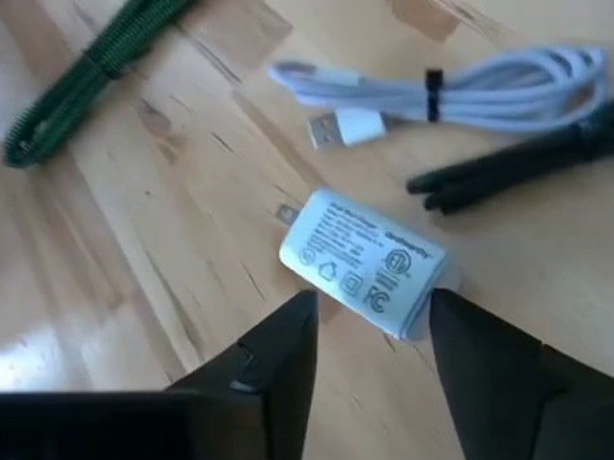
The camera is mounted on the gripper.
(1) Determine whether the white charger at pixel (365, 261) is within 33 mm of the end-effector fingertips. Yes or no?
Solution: yes
